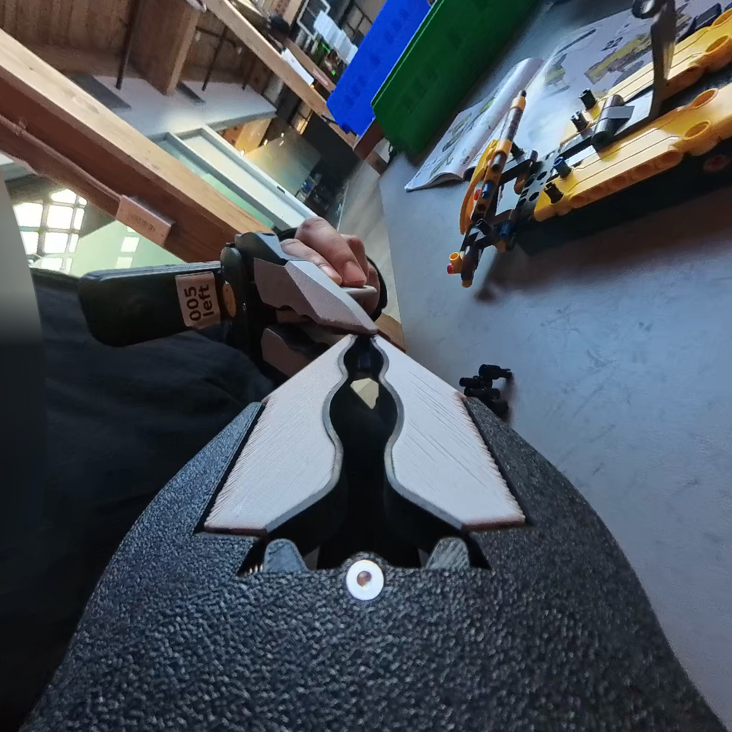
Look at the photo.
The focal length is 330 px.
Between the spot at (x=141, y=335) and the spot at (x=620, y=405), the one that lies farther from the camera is the spot at (x=141, y=335).
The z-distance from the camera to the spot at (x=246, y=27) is 4.068 m.
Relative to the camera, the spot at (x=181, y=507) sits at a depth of 0.066 m.
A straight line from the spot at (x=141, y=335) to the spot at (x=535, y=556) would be 0.237 m long.
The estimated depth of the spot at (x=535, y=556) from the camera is 0.058 m.
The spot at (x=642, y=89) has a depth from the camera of 0.143 m.
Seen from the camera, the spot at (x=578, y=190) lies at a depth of 0.147 m.
